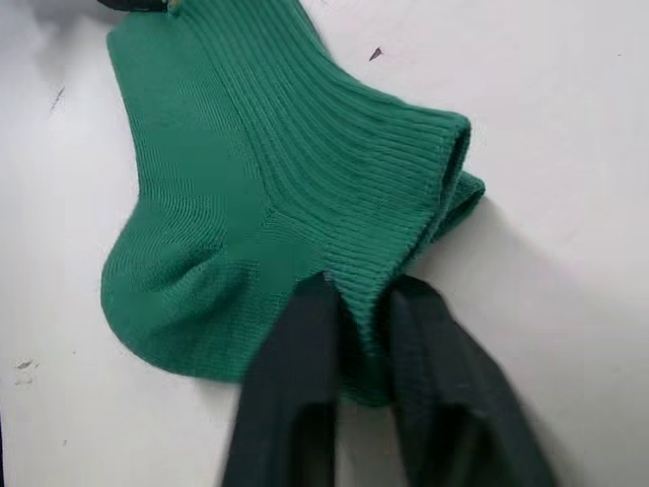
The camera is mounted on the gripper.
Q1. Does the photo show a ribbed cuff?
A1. Yep.

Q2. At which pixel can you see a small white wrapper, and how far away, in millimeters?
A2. Not in view.

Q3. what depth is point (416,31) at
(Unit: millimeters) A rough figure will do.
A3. 136

